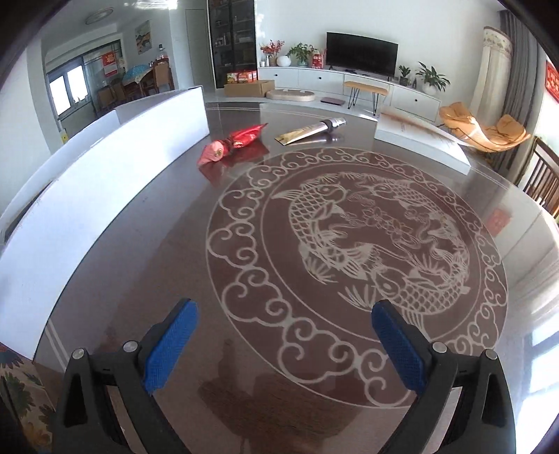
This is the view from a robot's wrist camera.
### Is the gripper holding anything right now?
No, it's empty.

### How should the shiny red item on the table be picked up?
Gently, pinching across its narrow middle.

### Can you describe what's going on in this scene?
An open gripper with blue pads is over a shiny dark table decorated with a circular pattern of fish. A few items sit on the table, including a red shiny packet, a slim beige and dark item, and white box-like objects. Behind it is a living area with a TV on a white cabinet, some plants and a tan chair.

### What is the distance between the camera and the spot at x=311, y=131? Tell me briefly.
32.9 cm, roughly.

